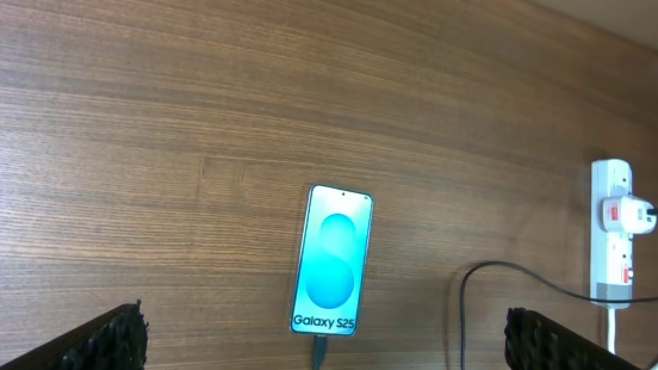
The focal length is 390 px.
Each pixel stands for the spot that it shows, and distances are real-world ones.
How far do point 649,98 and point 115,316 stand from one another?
810 mm

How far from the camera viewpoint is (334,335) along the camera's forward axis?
0.388 meters

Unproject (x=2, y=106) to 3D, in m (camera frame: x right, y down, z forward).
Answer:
(-0.262, -0.063, 0.312)

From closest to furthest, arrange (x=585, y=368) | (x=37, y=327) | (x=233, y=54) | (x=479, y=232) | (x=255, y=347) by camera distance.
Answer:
(x=585, y=368), (x=37, y=327), (x=255, y=347), (x=233, y=54), (x=479, y=232)

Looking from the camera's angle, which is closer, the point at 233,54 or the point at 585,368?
the point at 585,368

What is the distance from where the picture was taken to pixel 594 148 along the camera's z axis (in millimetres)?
564

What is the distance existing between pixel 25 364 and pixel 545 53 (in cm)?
64.1

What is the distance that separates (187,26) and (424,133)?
278 mm

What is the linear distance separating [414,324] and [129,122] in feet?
1.155

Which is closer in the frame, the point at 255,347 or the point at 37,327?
the point at 37,327

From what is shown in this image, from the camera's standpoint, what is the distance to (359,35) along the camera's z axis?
0.438 metres

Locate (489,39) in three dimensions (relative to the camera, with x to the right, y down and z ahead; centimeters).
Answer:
(21.3, -19.2, 51.0)

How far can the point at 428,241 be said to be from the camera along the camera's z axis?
44.2cm

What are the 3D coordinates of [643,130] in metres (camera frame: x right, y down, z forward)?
(0.508, -0.088, 0.613)

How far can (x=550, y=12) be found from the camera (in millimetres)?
560

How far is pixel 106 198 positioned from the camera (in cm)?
33.1

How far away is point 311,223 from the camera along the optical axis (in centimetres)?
38.7

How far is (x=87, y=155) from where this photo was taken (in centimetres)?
32.9

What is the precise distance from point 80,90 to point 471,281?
17.69 inches

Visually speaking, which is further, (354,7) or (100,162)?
(354,7)

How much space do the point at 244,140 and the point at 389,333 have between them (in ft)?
0.829

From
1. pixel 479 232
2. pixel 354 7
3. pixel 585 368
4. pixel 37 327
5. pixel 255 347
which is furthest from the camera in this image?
pixel 479 232

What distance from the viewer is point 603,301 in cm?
51.9
